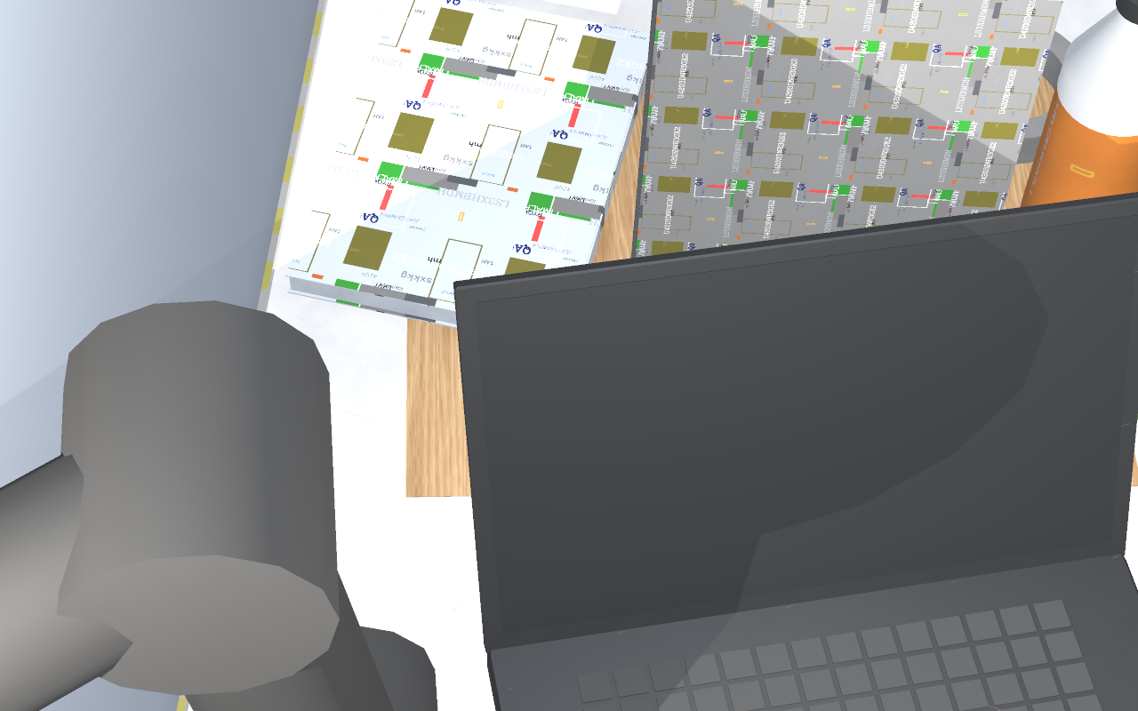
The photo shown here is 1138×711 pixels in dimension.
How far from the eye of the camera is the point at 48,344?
1546 mm

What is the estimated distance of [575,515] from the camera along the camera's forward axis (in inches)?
44.79

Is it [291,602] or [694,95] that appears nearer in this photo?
[291,602]

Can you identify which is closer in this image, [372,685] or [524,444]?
[372,685]

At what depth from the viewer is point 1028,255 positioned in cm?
111.2

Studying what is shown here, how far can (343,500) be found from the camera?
4.053 ft

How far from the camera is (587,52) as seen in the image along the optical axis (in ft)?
4.646

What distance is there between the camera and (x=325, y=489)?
2.495ft

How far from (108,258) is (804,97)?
74.3 cm

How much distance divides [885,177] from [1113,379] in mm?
157

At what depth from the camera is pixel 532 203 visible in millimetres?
1342

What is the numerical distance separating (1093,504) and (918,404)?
0.414ft

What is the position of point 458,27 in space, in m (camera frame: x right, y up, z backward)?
(-0.070, 0.208, -1.426)

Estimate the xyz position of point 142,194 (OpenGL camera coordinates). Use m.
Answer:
(-0.342, 0.130, -1.806)

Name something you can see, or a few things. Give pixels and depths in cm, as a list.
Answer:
- book (471,155): 136.3 cm

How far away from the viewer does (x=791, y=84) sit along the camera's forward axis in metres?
1.124

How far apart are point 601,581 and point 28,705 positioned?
0.465 metres

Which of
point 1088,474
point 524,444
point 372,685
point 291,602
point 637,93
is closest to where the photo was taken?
point 291,602
